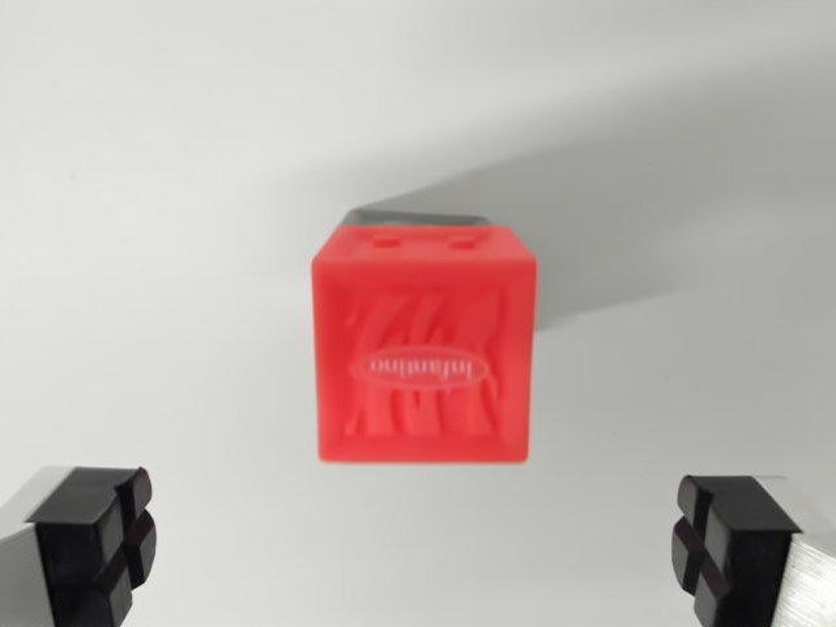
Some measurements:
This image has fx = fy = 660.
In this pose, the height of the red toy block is 4.3 in.
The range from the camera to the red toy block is 6.4 in.
